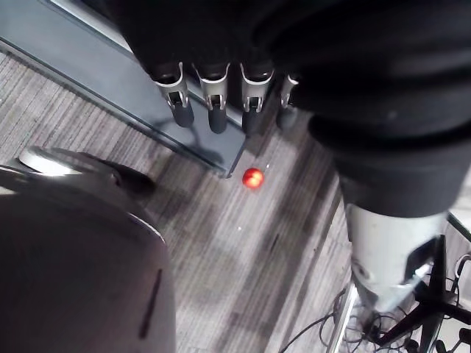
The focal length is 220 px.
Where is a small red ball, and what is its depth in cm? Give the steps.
Location: (252, 179)
Opposite edges: (243, 175), (263, 180)
Size in pixels = sqrt((263 - 243)**2 + (180 - 175)**2) = 21 px
Physical size ~ 5.3 cm
Depth = focal length * physical size / size in pixels = 220 * 5.3 / 21 = 55.5 cm
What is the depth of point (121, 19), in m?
0.068
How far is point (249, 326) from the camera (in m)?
0.611
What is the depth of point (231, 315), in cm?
59.4
